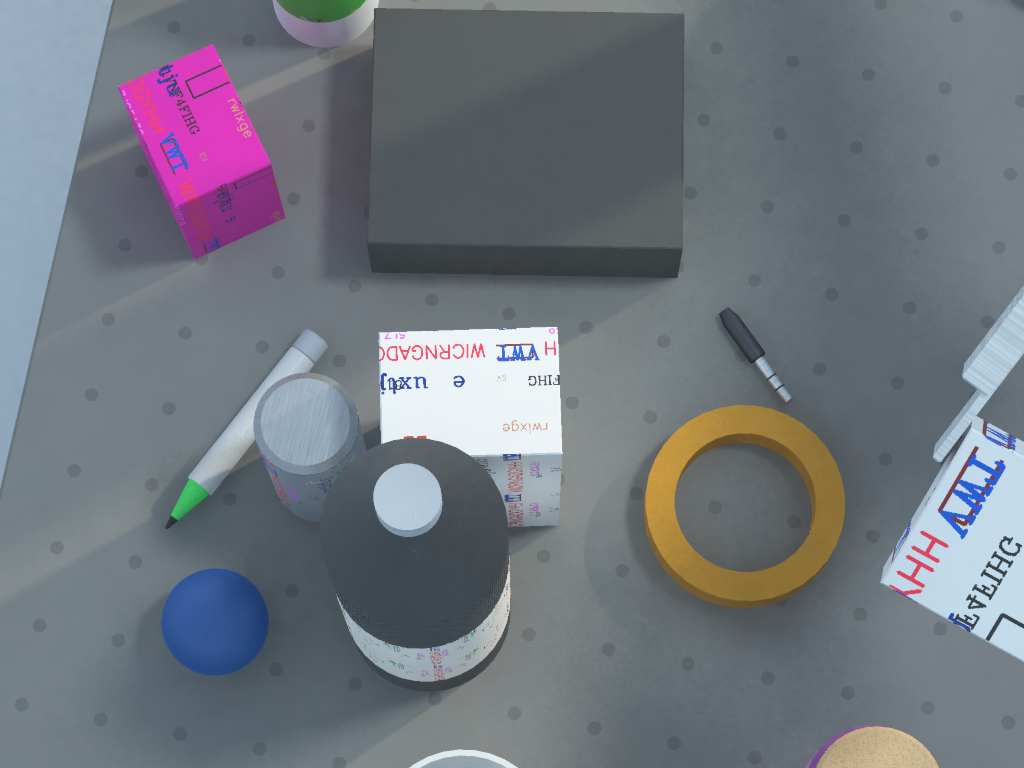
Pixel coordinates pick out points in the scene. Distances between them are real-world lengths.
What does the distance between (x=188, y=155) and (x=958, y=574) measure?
0.504 metres

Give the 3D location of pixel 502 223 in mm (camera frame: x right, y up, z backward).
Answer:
(-5, 86, -1619)

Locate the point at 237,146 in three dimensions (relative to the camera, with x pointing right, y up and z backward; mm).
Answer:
(-144, 125, -1588)

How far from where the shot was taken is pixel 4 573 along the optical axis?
5.366 ft

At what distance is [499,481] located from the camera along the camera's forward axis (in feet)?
4.989

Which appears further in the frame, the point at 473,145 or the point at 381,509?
the point at 473,145

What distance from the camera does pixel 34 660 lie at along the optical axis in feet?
5.330

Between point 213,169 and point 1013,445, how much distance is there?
1.612ft

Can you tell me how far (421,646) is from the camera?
146.2cm

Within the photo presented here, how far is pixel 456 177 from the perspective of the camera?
1.625m

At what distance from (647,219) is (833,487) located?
0.175m

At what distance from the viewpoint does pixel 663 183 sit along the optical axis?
162.4 cm

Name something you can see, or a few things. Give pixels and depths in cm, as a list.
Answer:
- ball (215,622): 157.2 cm
- bottle (419,562): 136.0 cm

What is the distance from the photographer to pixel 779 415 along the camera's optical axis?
1630mm

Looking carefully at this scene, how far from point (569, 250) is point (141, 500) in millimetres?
270

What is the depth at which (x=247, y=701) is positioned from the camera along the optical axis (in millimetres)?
1619

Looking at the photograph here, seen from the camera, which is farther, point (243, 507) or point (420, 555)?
point (243, 507)
